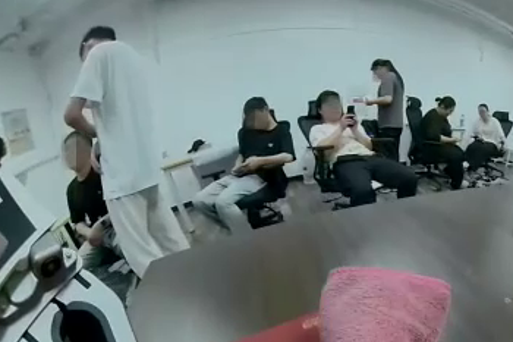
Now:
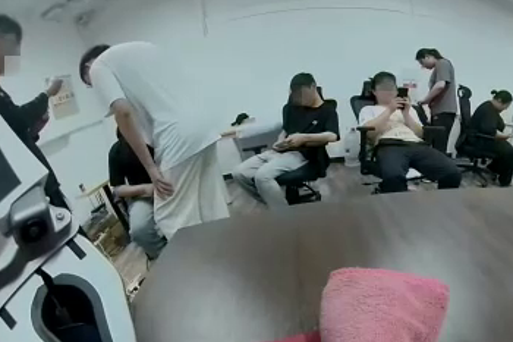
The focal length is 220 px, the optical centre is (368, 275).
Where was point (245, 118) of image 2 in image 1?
[201, 144]
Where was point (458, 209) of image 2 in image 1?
[400, 216]
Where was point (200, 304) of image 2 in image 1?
[182, 322]
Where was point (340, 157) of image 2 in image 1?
[298, 176]
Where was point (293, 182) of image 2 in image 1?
[254, 205]
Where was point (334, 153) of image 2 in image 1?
[292, 172]
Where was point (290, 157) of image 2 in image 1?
[249, 181]
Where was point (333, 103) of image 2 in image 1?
[286, 124]
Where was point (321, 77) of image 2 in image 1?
[271, 99]
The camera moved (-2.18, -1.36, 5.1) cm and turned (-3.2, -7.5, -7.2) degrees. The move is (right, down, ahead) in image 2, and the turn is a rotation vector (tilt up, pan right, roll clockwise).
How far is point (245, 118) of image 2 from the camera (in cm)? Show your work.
Match in image 1: (201, 144)
Lens distortion: too large to triangulate
Depth ≈ 219.0 cm
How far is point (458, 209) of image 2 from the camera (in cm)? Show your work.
Match in image 1: (400, 216)
Lens distortion: too large to triangulate
Depth ≈ 36.4 cm
